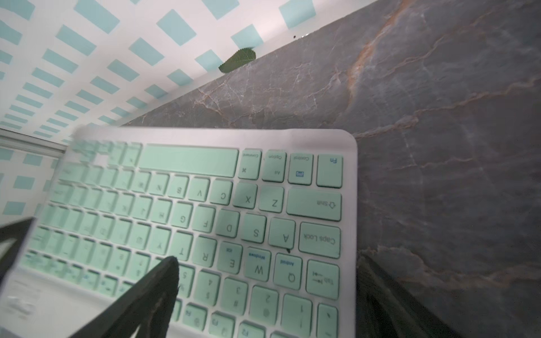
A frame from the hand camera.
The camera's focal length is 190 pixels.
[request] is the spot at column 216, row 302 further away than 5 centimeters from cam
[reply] Yes
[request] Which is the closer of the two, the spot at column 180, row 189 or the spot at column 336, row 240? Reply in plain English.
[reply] Should be the spot at column 336, row 240.
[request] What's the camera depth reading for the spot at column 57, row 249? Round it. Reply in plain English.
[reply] Maybe 15 centimeters.
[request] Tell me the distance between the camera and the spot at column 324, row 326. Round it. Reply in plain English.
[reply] I'd say 9 centimeters.
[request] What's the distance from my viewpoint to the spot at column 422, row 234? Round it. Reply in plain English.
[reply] Approximately 9 centimeters.
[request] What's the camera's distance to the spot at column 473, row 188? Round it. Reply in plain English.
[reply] Somewhere near 8 centimeters.
